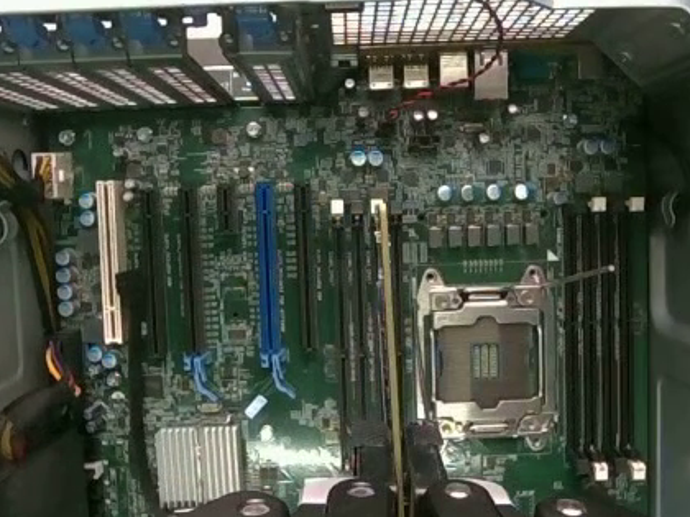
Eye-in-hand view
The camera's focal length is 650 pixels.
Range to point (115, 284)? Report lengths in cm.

Roughly 33.7 cm from the viewpoint.

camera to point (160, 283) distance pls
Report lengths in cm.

I'd say 35.1 cm.

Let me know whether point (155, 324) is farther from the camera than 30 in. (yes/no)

No

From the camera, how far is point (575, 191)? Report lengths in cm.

About 34.7 cm.

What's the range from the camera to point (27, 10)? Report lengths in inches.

That's 7.8 in.

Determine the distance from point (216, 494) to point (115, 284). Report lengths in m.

0.125 m or so.

